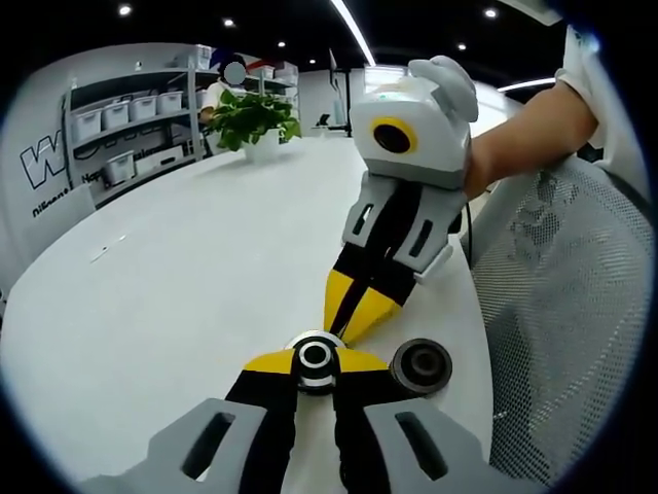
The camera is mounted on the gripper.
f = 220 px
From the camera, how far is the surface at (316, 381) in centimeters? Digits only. 11.1
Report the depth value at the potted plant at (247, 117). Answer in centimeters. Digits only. 62.6
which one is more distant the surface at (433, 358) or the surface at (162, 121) surface at (162, 121)
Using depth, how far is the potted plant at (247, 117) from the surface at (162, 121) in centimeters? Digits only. 197.1
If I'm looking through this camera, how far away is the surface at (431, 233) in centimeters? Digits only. 12.6
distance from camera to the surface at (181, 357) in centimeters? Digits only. 12.9
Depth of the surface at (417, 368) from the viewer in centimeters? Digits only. 11.0
